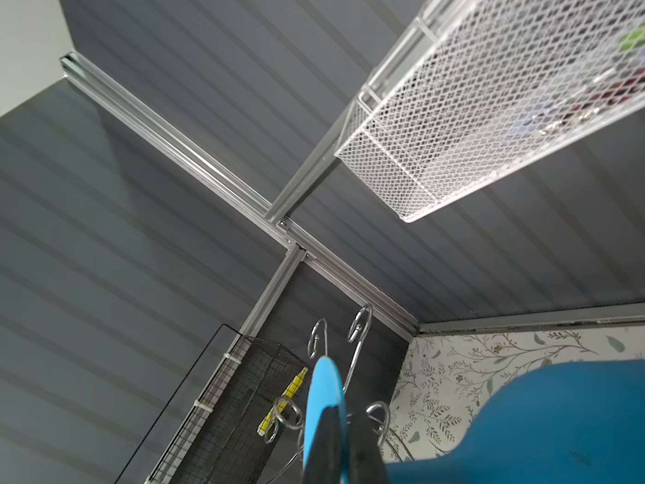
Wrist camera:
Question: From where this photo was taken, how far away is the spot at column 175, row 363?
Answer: Roughly 60.6 centimetres

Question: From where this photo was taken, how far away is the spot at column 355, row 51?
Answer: Roughly 36.1 centimetres

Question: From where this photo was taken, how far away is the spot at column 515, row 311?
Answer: Roughly 58.5 centimetres

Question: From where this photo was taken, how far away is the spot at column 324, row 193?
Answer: Roughly 60.2 centimetres

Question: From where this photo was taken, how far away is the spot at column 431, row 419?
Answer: Roughly 59.1 centimetres

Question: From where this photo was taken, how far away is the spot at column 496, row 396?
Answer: Roughly 13.0 centimetres

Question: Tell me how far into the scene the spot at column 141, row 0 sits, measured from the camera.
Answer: Roughly 46.8 centimetres

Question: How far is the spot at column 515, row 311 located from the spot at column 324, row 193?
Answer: Roughly 43.6 centimetres

